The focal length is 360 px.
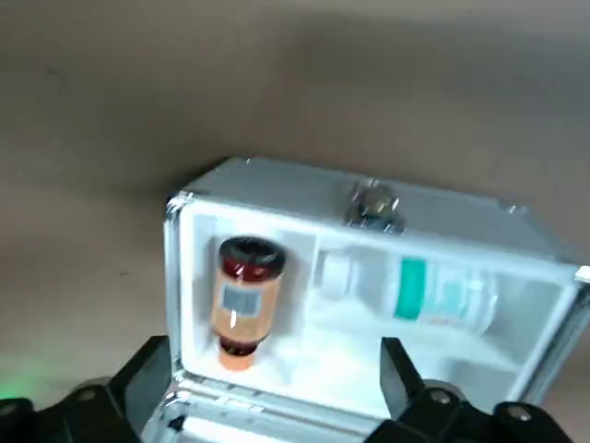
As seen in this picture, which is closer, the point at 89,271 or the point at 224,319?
the point at 224,319

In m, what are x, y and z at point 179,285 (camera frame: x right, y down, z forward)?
(-0.080, 0.040, 0.244)

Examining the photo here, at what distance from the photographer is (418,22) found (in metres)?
0.256

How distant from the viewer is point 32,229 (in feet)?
1.304

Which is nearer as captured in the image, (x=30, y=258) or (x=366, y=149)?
(x=366, y=149)

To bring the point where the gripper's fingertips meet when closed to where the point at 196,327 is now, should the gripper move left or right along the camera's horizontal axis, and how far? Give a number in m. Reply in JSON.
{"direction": "left", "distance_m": 0.064}

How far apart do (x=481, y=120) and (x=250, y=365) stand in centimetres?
25.8

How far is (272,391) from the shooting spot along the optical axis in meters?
0.273

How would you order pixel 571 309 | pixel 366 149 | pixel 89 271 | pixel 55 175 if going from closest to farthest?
pixel 571 309 → pixel 366 149 → pixel 55 175 → pixel 89 271

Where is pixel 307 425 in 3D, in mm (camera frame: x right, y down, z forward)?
(8, 149, 267)

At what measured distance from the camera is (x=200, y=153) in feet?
1.067

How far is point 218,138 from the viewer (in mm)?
316

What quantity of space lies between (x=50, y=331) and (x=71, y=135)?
0.275 metres

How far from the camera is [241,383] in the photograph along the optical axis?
275 mm

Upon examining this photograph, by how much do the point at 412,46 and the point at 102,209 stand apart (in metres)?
0.328

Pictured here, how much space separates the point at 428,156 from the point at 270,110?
0.444 feet

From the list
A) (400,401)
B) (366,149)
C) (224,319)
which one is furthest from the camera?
(366,149)

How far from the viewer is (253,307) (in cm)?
23.7

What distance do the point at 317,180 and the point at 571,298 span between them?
17.5 cm

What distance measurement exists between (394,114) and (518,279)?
0.497 feet

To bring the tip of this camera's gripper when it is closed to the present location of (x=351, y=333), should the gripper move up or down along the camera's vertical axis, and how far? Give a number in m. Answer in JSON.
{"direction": "down", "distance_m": 0.032}

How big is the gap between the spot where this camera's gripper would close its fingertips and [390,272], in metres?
0.089

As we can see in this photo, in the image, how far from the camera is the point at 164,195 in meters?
0.349

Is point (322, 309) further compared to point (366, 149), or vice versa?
point (366, 149)

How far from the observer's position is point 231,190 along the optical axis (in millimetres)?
230

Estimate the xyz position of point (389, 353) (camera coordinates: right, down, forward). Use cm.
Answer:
(3.2, 4.3, 12.3)

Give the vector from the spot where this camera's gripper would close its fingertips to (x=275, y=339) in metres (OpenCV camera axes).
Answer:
(-0.009, 0.038, 0.124)
